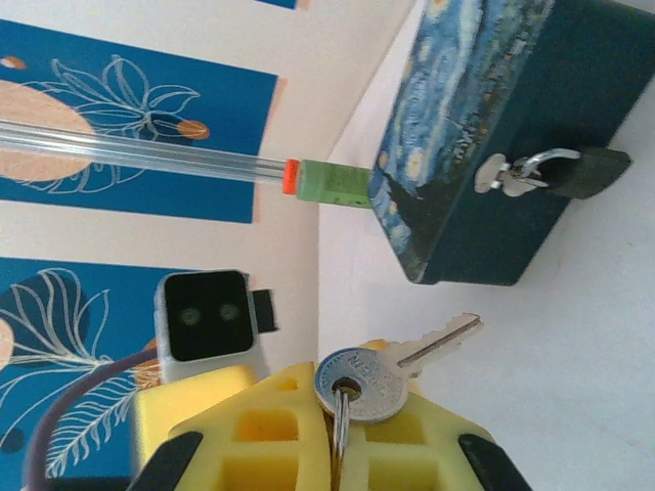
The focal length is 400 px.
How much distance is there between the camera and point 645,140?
7.73 inches

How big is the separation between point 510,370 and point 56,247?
0.779 metres

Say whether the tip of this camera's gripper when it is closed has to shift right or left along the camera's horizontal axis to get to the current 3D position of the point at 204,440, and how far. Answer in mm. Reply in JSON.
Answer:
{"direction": "left", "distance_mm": 20}

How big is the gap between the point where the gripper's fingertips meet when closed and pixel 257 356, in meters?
0.110

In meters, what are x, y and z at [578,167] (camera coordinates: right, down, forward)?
(0.128, -0.040, 0.201)

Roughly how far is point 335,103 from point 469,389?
1.750ft

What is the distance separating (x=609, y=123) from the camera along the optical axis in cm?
20.6

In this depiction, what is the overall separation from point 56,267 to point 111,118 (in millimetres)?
291

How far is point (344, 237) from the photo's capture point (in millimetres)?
656

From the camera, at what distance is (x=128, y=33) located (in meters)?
0.560

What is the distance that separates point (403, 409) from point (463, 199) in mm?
168

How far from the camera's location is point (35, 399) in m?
0.652

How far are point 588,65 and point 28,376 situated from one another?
833 mm

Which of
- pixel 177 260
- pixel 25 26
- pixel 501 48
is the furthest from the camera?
pixel 177 260

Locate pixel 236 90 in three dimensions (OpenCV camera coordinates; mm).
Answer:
(-148, -258, 667)

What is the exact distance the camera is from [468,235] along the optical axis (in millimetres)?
236

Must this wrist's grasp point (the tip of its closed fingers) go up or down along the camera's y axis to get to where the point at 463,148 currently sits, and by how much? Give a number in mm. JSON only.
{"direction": "up", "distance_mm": 86}

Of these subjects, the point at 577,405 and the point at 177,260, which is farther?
the point at 177,260

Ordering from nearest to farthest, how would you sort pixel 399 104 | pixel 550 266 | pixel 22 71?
pixel 550 266
pixel 399 104
pixel 22 71

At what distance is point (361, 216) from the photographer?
582 millimetres

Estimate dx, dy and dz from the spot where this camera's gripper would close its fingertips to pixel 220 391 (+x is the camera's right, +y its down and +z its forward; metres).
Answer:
(-0.028, 0.004, 0.008)

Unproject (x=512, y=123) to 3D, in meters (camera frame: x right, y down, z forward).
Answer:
(0.091, -0.060, 0.195)

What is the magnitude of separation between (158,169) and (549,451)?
809mm

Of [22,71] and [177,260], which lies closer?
[22,71]

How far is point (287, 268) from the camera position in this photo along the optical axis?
834 millimetres

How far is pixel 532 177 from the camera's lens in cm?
21.3

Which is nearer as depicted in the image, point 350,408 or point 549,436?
point 350,408
